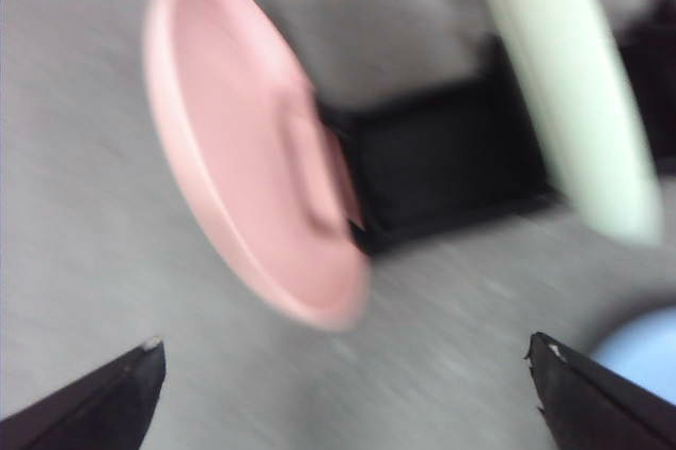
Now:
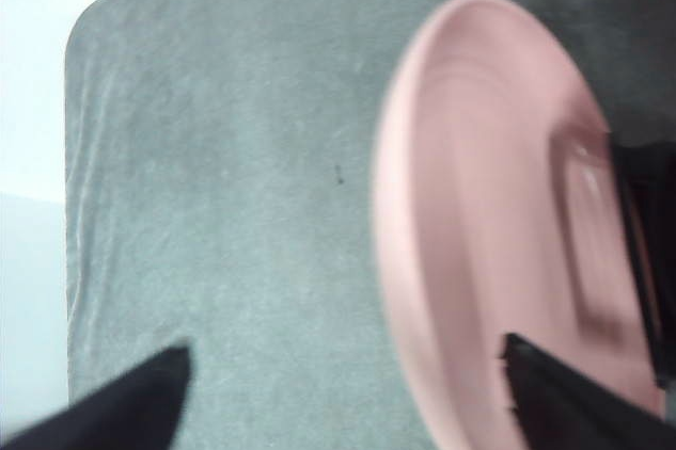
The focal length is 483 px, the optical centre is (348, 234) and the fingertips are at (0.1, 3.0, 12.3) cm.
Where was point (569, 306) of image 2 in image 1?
[298, 213]
